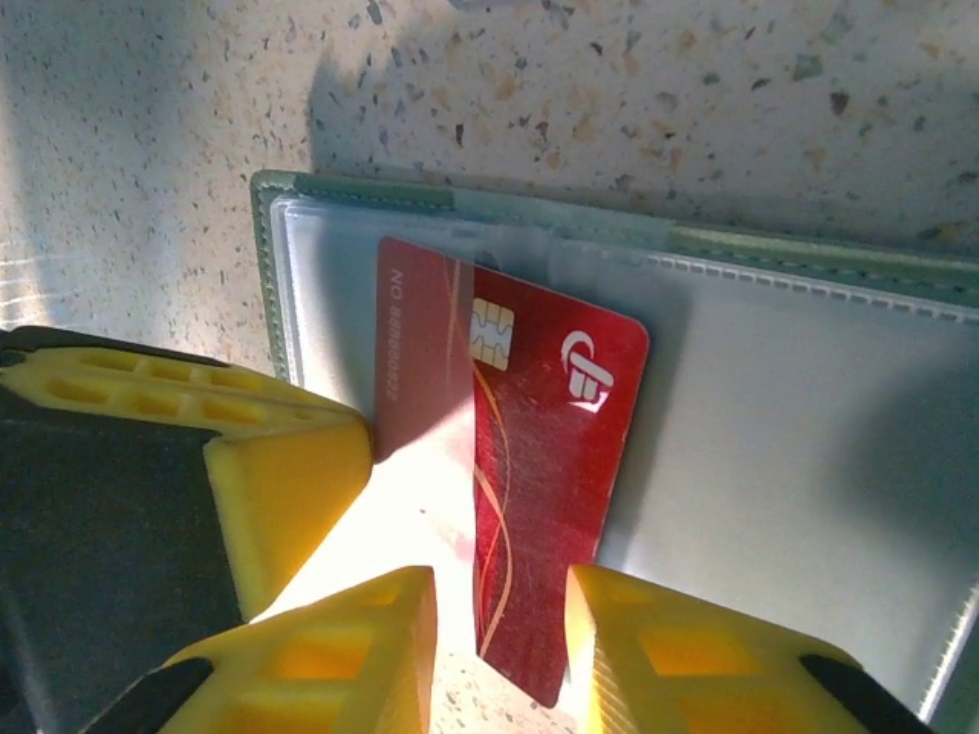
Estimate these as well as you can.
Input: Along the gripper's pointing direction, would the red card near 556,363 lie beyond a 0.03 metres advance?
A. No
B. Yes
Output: A.
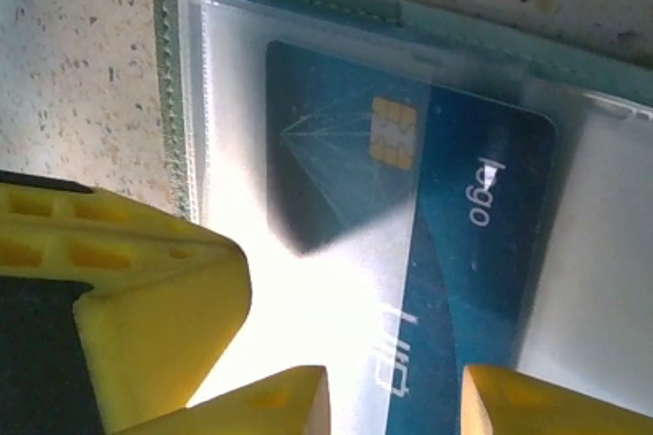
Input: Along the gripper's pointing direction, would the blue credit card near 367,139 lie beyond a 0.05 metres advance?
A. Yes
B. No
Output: B.
